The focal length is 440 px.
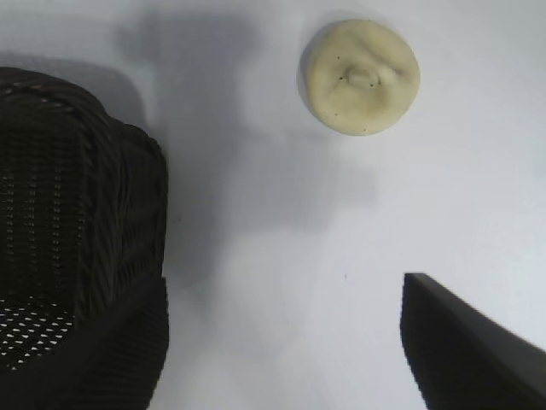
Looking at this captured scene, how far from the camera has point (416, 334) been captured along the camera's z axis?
11.1cm

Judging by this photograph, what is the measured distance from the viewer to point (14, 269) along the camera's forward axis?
1.045 feet

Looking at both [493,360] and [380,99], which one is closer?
[493,360]

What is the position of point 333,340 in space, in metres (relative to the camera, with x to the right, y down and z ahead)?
(0.036, 0.089, 0.269)

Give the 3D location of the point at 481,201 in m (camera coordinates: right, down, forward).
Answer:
(0.115, 0.003, 0.247)

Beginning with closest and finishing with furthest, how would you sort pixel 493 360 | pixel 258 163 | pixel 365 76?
pixel 493 360 < pixel 365 76 < pixel 258 163

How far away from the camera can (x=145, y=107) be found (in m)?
0.297

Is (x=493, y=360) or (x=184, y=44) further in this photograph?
(x=184, y=44)

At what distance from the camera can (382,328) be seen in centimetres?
26.2

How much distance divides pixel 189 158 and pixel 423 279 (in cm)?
20.6

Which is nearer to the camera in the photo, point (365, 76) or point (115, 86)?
point (365, 76)

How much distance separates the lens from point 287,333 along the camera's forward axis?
0.275 m

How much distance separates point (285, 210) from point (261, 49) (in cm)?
10.3

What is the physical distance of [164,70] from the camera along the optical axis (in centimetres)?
29.4

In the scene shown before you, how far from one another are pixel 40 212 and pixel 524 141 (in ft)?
1.024

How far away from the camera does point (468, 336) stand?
3.37 inches

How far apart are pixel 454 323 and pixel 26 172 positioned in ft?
1.019

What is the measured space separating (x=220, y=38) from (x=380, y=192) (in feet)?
0.465

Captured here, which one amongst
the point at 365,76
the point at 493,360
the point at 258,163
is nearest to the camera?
the point at 493,360

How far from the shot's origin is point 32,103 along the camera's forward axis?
192mm

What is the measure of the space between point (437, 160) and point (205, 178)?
14.3 centimetres

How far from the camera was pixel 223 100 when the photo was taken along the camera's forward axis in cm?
28.4

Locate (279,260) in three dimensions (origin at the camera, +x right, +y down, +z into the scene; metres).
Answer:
(0.002, 0.041, 0.275)
